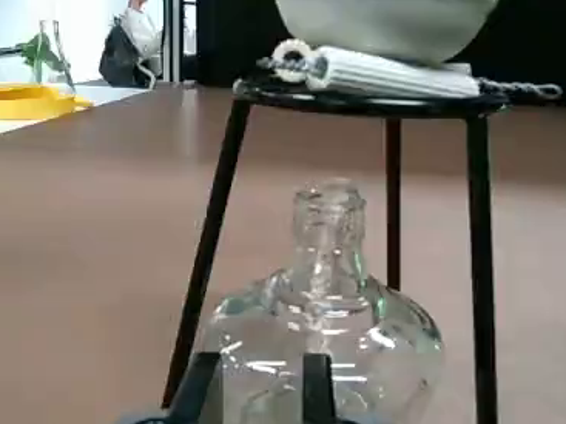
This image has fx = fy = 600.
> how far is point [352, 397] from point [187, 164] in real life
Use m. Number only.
0.479
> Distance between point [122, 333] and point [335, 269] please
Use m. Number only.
0.145
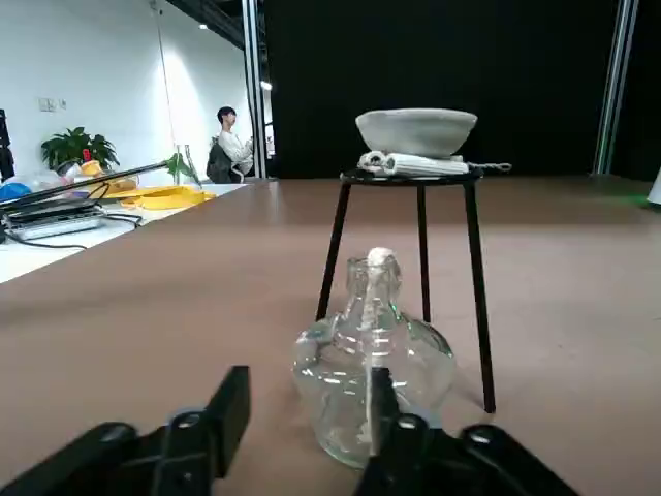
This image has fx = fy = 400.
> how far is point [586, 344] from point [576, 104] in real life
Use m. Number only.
1.258
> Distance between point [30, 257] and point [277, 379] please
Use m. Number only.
0.489
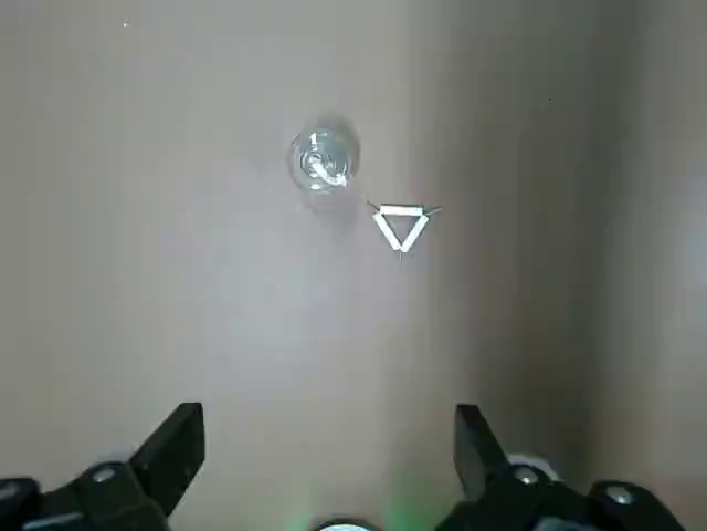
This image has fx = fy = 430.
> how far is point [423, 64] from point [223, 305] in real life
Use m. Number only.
0.417
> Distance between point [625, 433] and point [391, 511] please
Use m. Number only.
0.384
